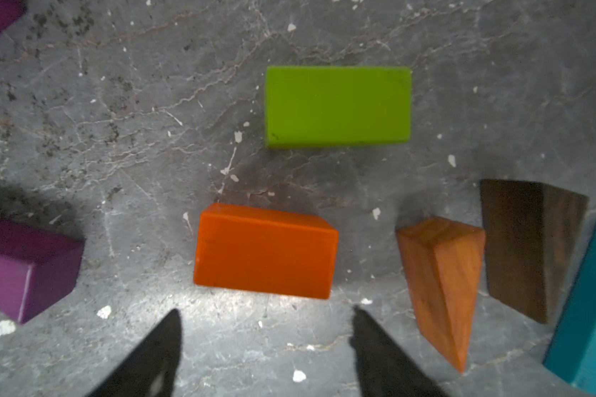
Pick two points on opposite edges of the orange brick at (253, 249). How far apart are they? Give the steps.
Real size: about 5.9 cm
Edge pixels: (197, 242), (335, 259)
Size in pixels = sqrt((335 - 197)^2 + (259 - 242)^2) = 139 px
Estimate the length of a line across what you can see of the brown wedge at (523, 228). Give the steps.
Real size: about 6.6 cm
Edge pixels: (503, 303), (537, 182)
Size in pixels = sqrt((537 - 503)^2 + (303 - 182)^2) = 126 px
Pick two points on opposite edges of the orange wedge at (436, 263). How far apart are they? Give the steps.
Real size: about 6.3 cm
Edge pixels: (425, 338), (443, 218)
Size in pixels = sqrt((443 - 425)^2 + (338 - 218)^2) = 121 px
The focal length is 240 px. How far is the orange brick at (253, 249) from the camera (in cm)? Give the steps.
Distance from the camera = focal length * real size / size in pixels = 240 * 5.9 / 139 = 10.2 cm
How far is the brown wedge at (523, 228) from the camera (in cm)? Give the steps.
Distance from the camera = focal length * real size / size in pixels = 240 * 6.6 / 126 = 12.6 cm
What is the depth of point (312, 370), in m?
0.14
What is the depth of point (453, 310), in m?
0.11
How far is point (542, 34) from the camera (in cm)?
13.2
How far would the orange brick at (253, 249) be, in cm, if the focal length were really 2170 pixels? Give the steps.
Distance from the camera = focal length * real size / size in pixels = 2170 * 5.9 / 139 = 92.1 cm
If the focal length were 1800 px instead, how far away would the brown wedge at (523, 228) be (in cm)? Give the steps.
Distance from the camera = focal length * real size / size in pixels = 1800 * 6.6 / 126 = 94.3 cm
